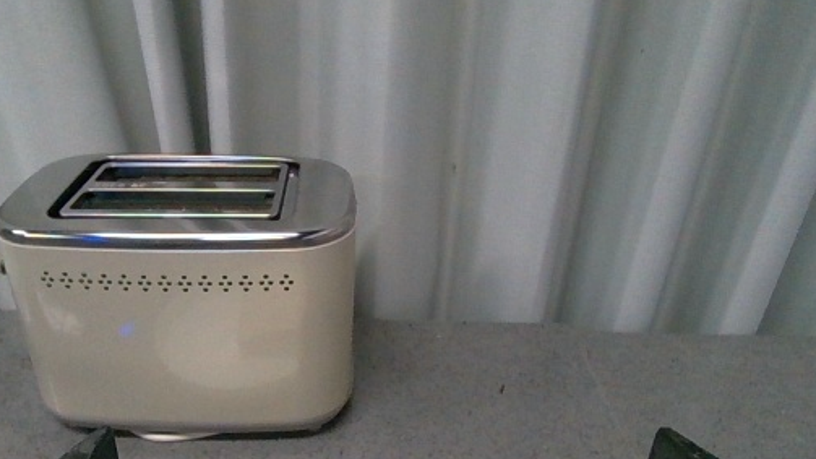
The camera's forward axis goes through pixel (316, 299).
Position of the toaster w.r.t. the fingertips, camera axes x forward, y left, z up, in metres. (0.335, 0.099, 0.033)
